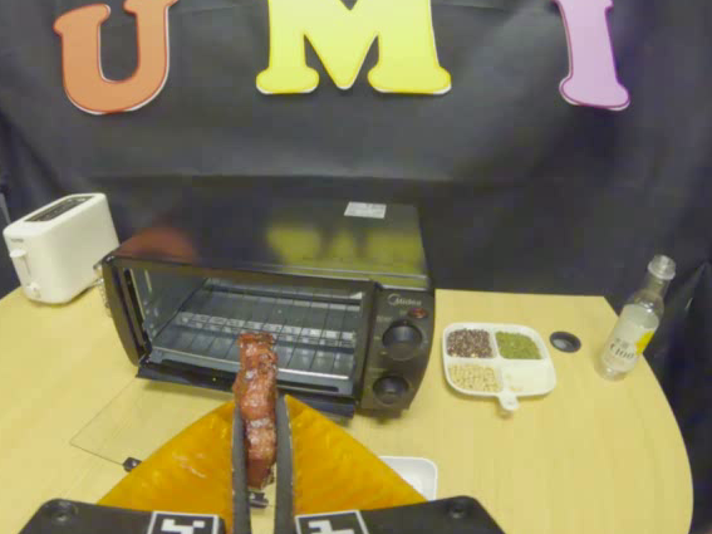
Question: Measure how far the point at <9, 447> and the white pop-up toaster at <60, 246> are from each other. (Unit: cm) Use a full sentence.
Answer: The actual distance between the point at <9, 447> and the white pop-up toaster at <60, 246> is close to 41.1 cm.

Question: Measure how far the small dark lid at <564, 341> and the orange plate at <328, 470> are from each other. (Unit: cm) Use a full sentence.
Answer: The actual distance between the small dark lid at <564, 341> and the orange plate at <328, 470> is close to 59.0 cm.

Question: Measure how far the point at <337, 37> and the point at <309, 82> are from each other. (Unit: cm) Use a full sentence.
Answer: The actual distance between the point at <337, 37> and the point at <309, 82> is close to 11.5 cm.

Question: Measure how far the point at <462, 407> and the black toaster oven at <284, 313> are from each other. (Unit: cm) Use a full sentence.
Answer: The actual distance between the point at <462, 407> and the black toaster oven at <284, 313> is close to 27.7 cm.

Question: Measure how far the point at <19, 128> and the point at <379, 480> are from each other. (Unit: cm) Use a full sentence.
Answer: The actual distance between the point at <19, 128> and the point at <379, 480> is close to 108.6 cm.

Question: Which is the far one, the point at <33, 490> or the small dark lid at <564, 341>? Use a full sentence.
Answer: As for the point at <33, 490> and the small dark lid at <564, 341>, the farther away is the small dark lid at <564, 341>.

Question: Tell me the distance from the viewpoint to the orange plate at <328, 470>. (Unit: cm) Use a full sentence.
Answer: The range from the camera to the orange plate at <328, 470> is 9.3 cm.

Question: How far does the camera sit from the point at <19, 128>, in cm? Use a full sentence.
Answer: From the lens, the point at <19, 128> is about 66.7 cm away.

